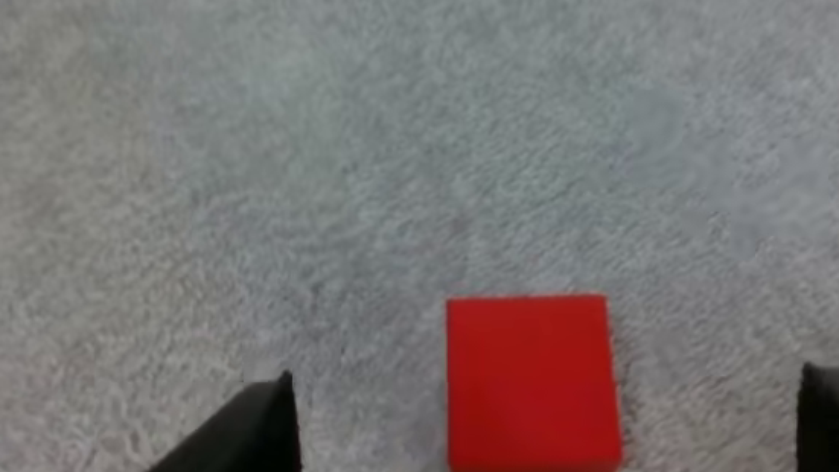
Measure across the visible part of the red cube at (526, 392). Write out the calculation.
True span ~ 3.8 cm
Endpoints: (448, 395), (614, 390)
Span in pixels = sqrt((614 - 448)**2 + (395 - 390)**2) = 166 px
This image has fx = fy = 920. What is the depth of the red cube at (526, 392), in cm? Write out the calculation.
Distance = focal length * true span / span in pixels = 920 * 3.8 / 166 = 21.1 cm
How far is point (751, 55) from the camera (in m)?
0.301
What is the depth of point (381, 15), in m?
0.309
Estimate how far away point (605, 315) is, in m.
0.221
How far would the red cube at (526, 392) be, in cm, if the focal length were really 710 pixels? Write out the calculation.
Distance = focal length * true span / span in pixels = 710 * 3.8 / 166 = 16.3 cm
